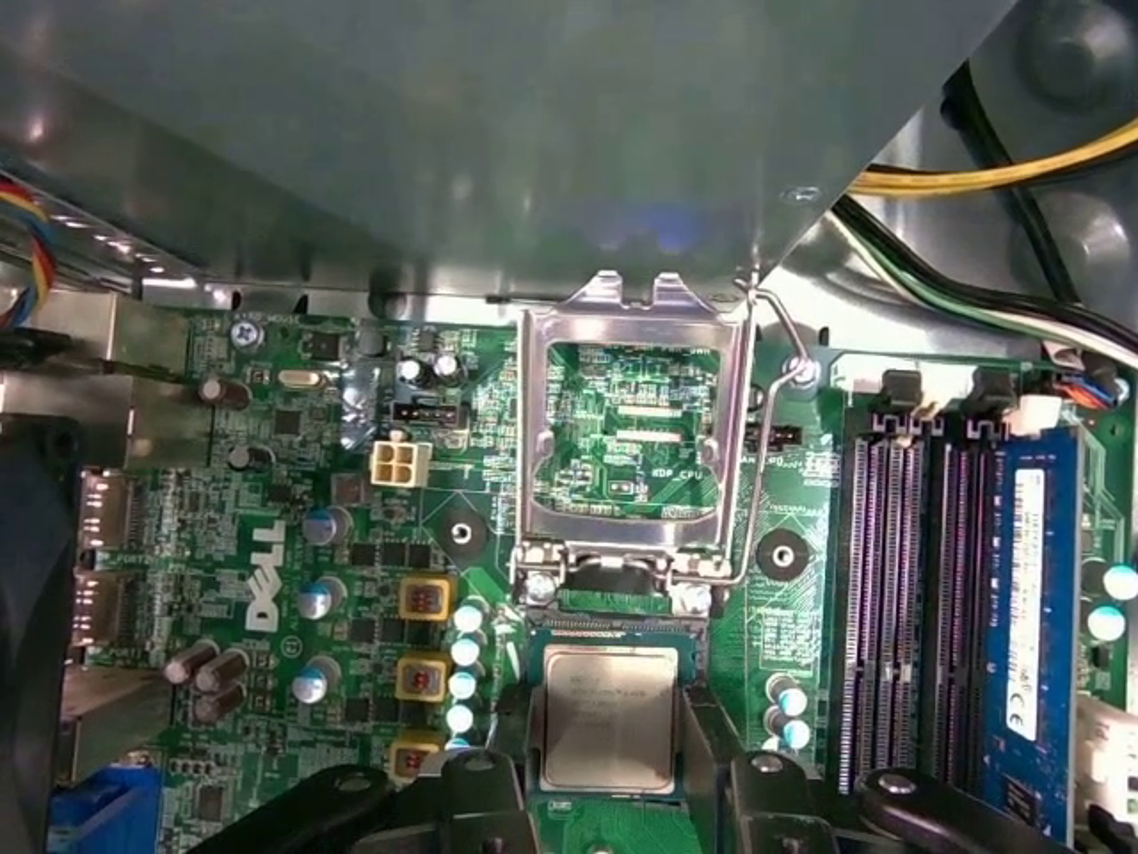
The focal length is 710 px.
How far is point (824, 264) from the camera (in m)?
0.17
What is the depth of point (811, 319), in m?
0.18
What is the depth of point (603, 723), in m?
0.15
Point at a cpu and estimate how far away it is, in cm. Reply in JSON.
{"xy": [609, 717], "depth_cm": 15.5}
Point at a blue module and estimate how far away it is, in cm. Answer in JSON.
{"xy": [1032, 621], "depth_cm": 13.9}
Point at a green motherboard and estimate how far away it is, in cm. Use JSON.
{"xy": [301, 588], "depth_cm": 16.3}
